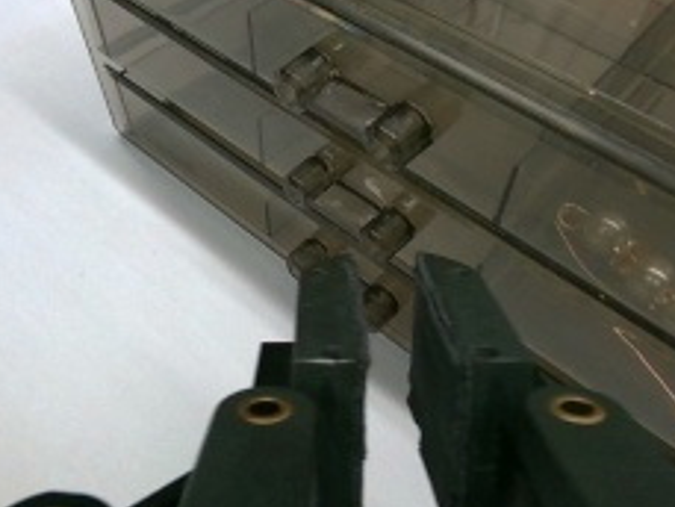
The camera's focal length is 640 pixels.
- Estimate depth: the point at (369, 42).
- 12.6 centimeters
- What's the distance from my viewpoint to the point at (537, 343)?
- 14.8 centimeters
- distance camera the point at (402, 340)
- 19.3 centimeters
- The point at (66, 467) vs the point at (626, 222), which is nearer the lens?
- The point at (626, 222)
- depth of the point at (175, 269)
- 21.3 centimeters
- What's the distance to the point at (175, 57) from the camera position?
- 18.3 centimeters
